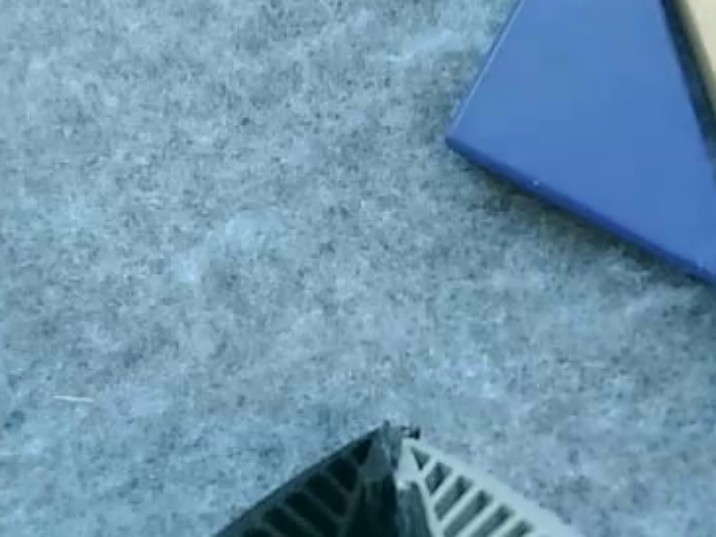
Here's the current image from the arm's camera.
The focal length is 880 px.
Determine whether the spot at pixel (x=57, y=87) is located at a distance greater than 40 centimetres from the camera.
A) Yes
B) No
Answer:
B
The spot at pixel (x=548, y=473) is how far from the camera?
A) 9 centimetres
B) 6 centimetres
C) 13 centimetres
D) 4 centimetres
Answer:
C
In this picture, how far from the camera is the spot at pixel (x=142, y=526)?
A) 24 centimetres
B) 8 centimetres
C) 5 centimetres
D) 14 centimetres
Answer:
D
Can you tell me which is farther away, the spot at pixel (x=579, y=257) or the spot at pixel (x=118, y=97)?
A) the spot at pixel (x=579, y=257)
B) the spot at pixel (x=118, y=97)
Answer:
B
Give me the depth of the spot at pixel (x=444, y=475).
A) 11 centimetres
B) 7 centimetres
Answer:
A
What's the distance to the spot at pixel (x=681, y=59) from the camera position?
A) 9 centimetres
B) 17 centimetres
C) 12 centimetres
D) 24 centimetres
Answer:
C
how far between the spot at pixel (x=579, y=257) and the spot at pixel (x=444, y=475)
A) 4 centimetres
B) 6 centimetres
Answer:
A
